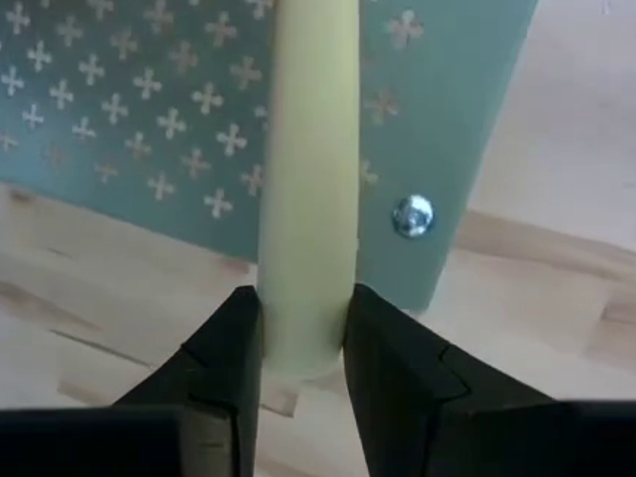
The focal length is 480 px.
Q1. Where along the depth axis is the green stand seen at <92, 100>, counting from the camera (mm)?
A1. ~117 mm.

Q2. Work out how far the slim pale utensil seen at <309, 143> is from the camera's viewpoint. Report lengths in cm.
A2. ~9.8 cm.

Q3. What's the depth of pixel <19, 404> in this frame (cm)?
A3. ~31.4 cm.

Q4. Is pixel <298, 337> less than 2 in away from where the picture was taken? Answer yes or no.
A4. No.

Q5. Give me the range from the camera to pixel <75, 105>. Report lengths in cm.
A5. ~11.9 cm.

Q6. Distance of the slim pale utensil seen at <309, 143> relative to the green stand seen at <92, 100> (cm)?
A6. ~6.2 cm.

